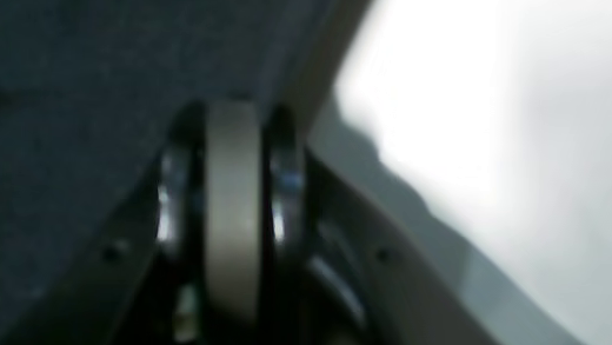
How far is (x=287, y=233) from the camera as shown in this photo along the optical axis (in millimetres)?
91

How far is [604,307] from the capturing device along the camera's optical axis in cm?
10.7

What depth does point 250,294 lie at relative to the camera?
0.093 meters

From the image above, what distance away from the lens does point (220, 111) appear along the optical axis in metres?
0.102

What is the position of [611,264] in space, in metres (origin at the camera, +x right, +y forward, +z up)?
(0.048, 0.106, -0.015)

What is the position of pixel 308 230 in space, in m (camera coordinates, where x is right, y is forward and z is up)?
(0.000, 0.090, -0.008)

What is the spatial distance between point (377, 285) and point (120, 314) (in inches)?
1.20

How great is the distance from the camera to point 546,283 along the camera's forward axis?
0.111 meters

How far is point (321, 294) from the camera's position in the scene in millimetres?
85

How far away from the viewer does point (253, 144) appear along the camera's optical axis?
9.8 cm

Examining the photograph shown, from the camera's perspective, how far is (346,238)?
86 millimetres

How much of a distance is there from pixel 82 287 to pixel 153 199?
0.80 inches

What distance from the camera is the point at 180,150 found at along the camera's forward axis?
0.316 feet

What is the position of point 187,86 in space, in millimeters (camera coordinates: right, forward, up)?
(-26, 142, 19)

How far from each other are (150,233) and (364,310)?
0.104 feet
